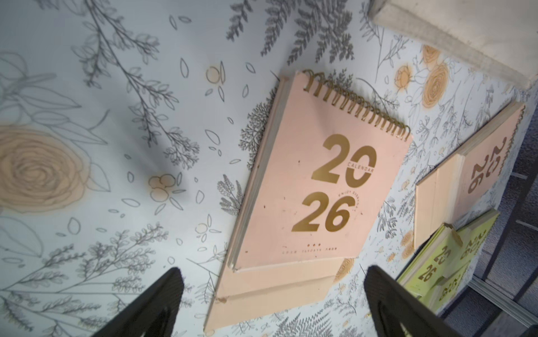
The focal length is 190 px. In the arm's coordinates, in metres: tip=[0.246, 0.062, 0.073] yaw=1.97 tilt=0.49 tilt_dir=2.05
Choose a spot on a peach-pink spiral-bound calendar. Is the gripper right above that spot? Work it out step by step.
Peach-pink spiral-bound calendar: pixel (333, 150)
Where the gripper would land: (238, 215)
Gap right in the image: about 0.076 m
Gap up in the image: about 0.035 m
Image right, in the arm's axes = (cos(yaw), sin(yaw)) = (cos(1.97), sin(1.97)) = (-0.389, 0.921)
Image up, in the arm's axes = (-sin(yaw), cos(yaw)) = (-0.921, -0.389)
Move = gap right * image right + gap up * image up = 0.076 * (-0.389, 0.921) + 0.035 * (-0.921, -0.389) = (-0.062, 0.056) m
Goal = tip + move = (0.246, 0.062) + (-0.062, 0.056) = (0.184, 0.118) m
Distance to move = sqrt((-0.062)^2 + 0.056^2) = 0.084 m
Lined up (within 0.02 m)? 0.084 >= 0.02, so no
